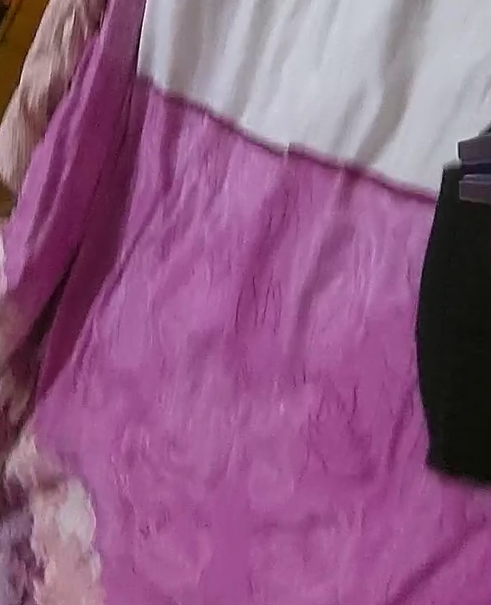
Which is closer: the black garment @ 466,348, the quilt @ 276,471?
The black garment is in front.
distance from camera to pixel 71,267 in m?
Around 0.705 m.
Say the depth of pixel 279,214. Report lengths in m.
The camera is 0.411 m from pixel 279,214.
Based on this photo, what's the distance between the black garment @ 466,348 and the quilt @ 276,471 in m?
Just about 0.153 m.
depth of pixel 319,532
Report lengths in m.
0.305 m or so.
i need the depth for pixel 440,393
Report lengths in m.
0.256 m.
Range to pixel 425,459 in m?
Estimated at 0.257 m.
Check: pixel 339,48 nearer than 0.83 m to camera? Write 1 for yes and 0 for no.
1
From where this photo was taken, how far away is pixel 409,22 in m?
0.347 m or so.
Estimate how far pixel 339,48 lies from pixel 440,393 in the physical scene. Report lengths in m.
0.263 m
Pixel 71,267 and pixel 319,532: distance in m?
~0.491 m
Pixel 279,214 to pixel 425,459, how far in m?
About 0.209 m apart.
